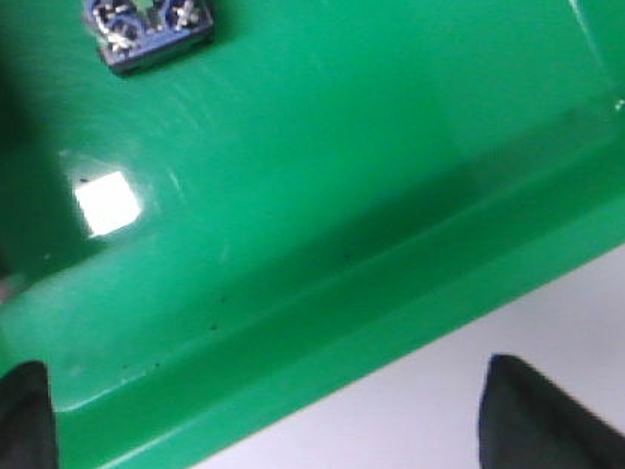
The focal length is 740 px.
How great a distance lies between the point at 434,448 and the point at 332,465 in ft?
0.117

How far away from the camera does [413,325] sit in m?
0.221

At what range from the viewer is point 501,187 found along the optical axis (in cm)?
25.8

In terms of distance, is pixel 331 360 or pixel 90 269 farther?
pixel 90 269

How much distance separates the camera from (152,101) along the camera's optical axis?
24.0cm

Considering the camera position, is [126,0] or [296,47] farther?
[296,47]

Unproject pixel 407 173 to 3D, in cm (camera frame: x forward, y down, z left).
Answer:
(25.3, -2.1, -3.2)

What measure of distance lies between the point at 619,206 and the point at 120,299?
158mm

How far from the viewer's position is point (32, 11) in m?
0.233

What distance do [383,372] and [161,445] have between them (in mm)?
81

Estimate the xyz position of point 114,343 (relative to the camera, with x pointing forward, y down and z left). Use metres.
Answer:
(0.242, 0.036, 0.065)

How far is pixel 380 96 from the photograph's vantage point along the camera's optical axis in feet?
0.821

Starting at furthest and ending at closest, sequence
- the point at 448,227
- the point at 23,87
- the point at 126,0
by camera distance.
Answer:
the point at 448,227 → the point at 23,87 → the point at 126,0

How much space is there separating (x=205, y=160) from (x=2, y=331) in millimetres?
86

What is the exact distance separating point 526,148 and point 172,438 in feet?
0.495

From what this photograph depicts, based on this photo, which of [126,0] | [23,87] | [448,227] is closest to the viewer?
[126,0]

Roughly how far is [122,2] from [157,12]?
1.0cm

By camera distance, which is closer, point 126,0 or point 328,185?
point 126,0

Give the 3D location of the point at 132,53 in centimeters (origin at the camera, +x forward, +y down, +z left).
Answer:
(21.2, -5.3, 5.2)

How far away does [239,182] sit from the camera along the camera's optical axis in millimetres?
245

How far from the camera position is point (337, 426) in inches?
9.97

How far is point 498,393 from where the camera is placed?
0.109 m

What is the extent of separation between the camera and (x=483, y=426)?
0.383ft
